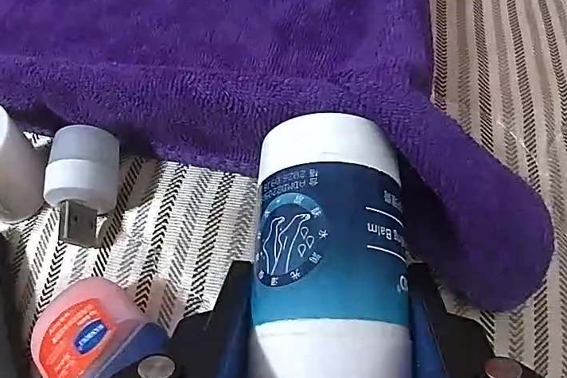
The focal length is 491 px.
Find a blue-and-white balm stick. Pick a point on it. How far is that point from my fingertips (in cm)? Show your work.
Where the fingertips would meet: pixel (334, 285), depth: about 12.9 cm
Blue-and-white balm stick: pixel (330, 295), depth: about 9.1 cm
Forward = object depth - fingertip depth = 9.1 - 12.9 = -3.8 cm
Right of the fingertips: about -0.1 cm
Down from the fingertips: about -0.9 cm
Distance = sqrt(forward^2 + right^2 + down^2) = sqrt((-3.8)^2 + (-0.1)^2 + (-0.9)^2) = 3.9 cm
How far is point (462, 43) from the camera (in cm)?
18.4
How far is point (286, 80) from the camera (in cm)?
12.1
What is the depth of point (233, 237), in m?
0.136
